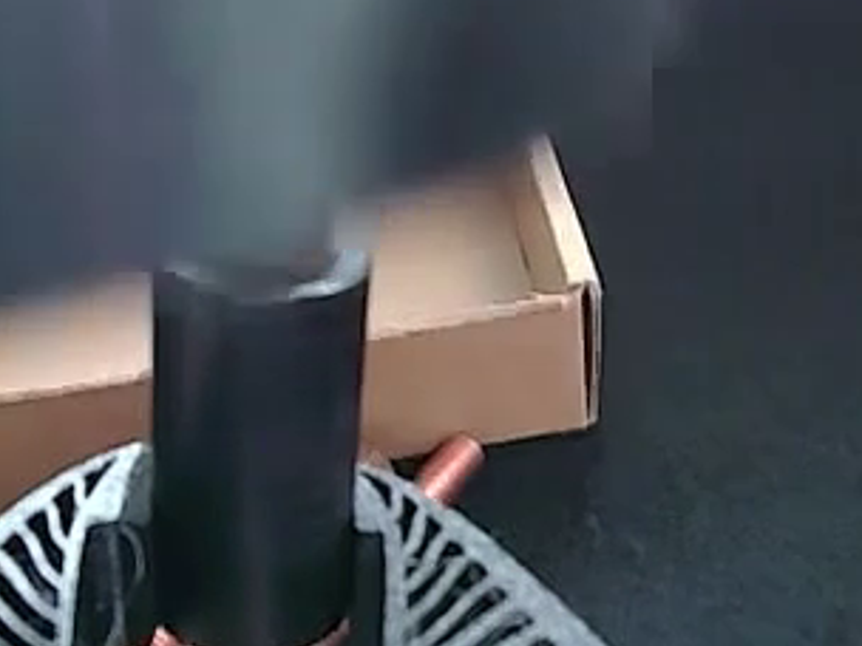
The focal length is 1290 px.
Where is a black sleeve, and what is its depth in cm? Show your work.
Position in the image: (259, 437)
Edge pixels: (154, 450), (358, 454)
Size in pixels = sqrt((358 - 154)^2 + (454 - 450)^2) = 204 px
Real size: about 1.9 cm
Distance from the camera = focal length * real size / size in pixels = 1290 * 1.9 / 204 = 12.0 cm
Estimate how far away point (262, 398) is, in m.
0.113
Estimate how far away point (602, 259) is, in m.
0.317
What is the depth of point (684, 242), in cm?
31.5
